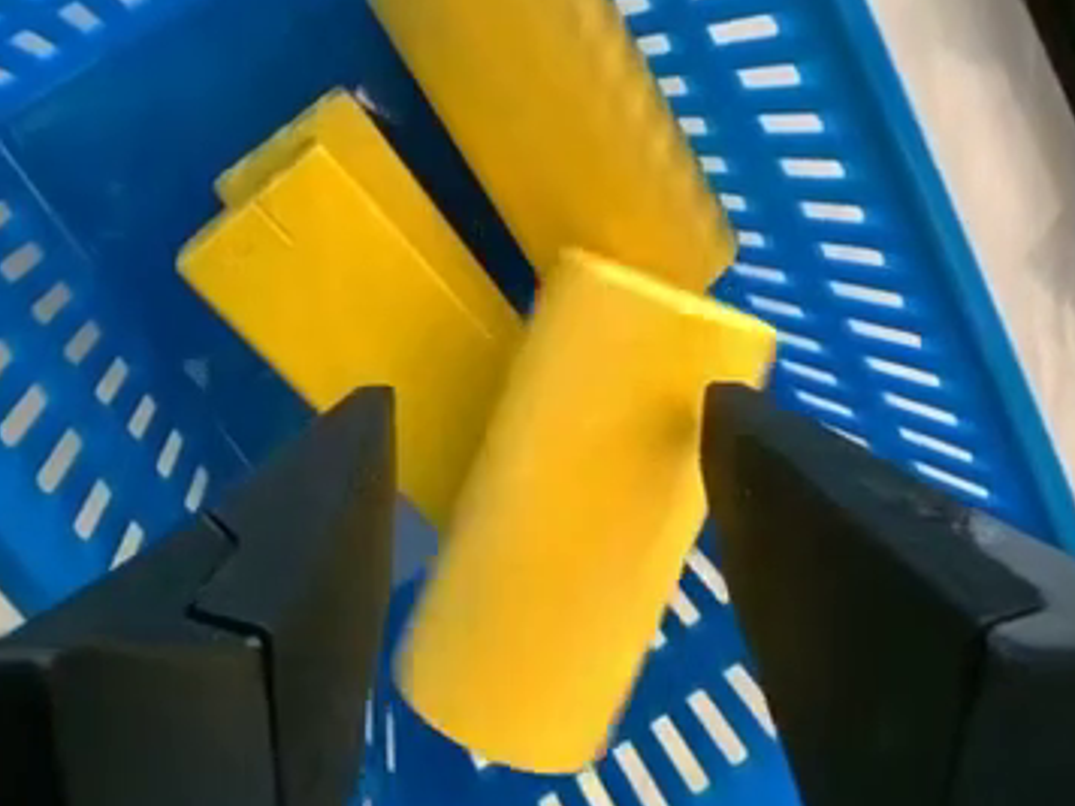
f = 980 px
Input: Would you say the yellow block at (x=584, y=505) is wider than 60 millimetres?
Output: no
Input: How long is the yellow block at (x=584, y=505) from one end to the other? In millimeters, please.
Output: 61 millimetres
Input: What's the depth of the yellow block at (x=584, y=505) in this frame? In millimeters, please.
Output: 111 millimetres
